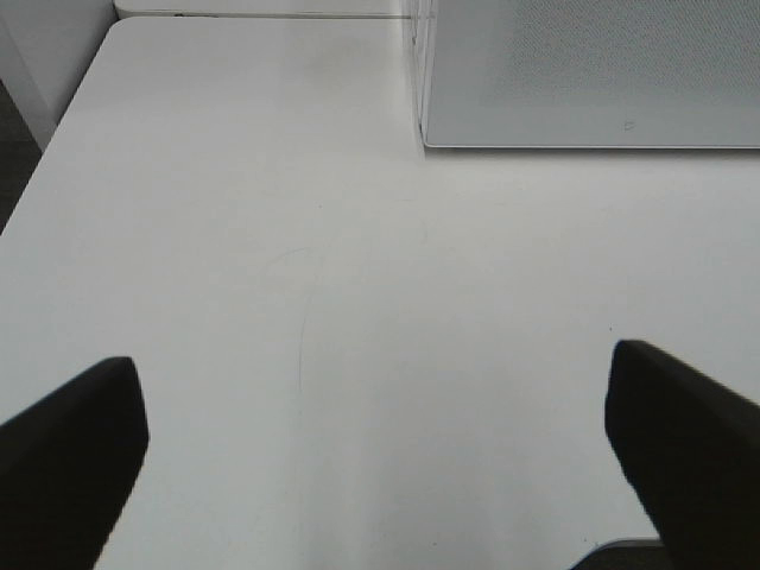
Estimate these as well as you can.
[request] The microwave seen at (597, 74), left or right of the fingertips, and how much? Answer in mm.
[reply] 186 mm to the right
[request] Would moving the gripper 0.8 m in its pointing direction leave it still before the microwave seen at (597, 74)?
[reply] no
